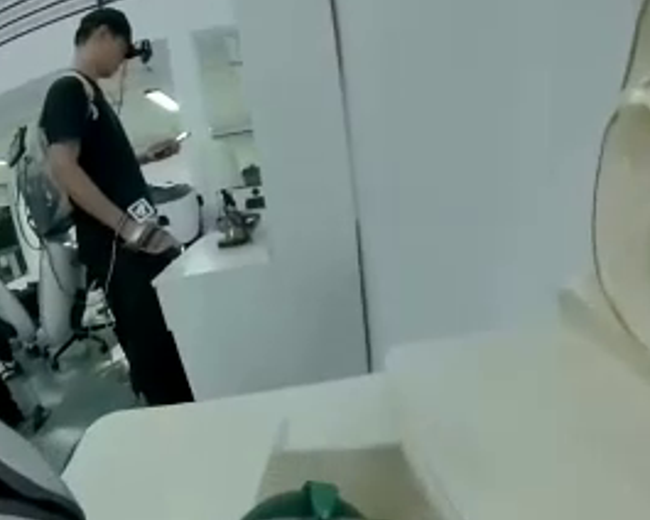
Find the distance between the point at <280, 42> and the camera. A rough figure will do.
36 inches.
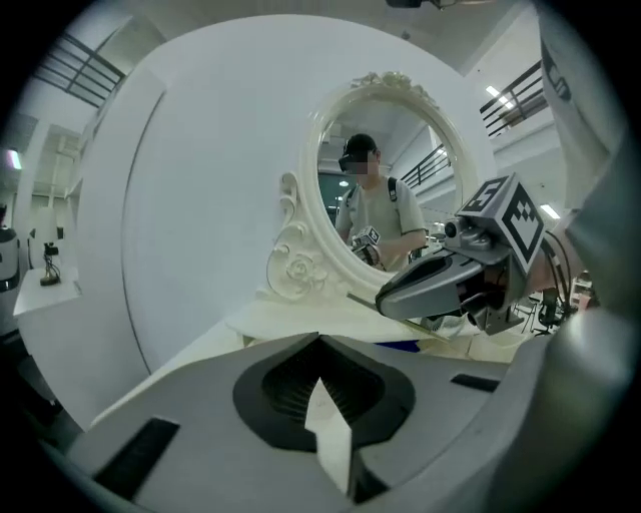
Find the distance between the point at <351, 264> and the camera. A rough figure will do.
14 inches.
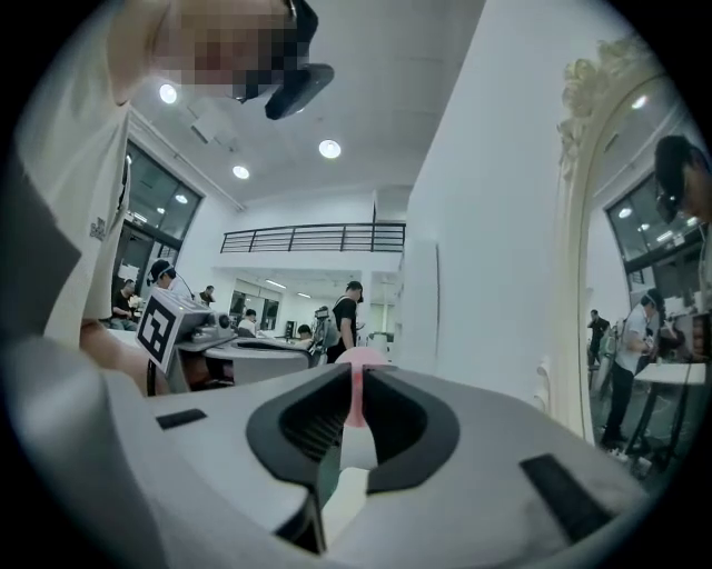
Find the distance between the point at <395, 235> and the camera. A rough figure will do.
155 inches.
